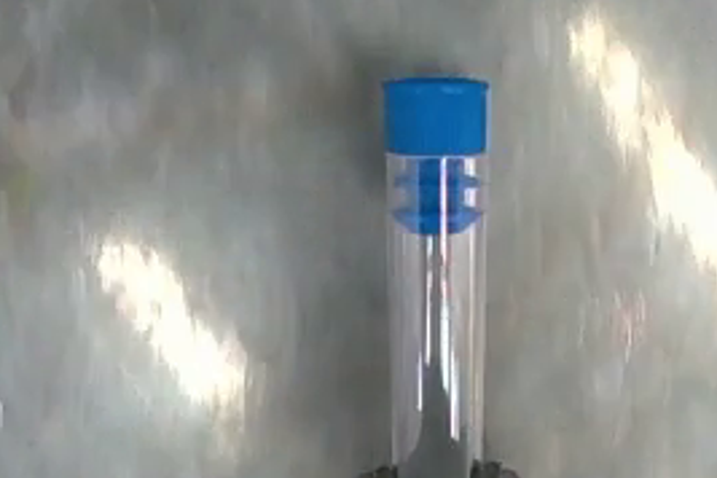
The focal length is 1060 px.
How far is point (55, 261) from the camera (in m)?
0.143
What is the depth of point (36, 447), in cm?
15.1
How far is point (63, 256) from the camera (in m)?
0.143
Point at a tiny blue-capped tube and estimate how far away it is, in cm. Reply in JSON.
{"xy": [433, 114], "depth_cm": 13.0}
